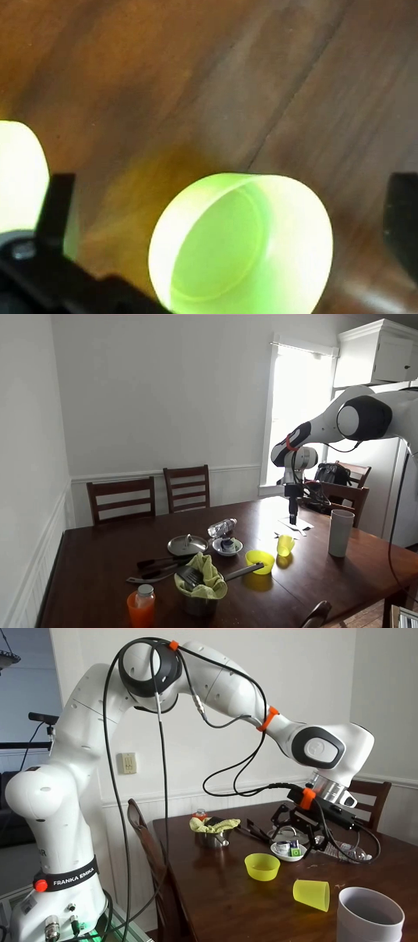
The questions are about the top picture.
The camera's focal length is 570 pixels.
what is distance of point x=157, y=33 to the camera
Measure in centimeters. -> About 32.8 centimeters
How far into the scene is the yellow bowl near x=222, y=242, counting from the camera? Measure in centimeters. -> About 39.2 centimeters
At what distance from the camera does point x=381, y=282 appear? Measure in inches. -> About 19.4 inches
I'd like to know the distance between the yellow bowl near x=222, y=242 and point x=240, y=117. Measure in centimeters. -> About 8.5 centimeters
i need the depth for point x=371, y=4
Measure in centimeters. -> About 41.3 centimeters
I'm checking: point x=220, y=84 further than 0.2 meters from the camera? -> Yes
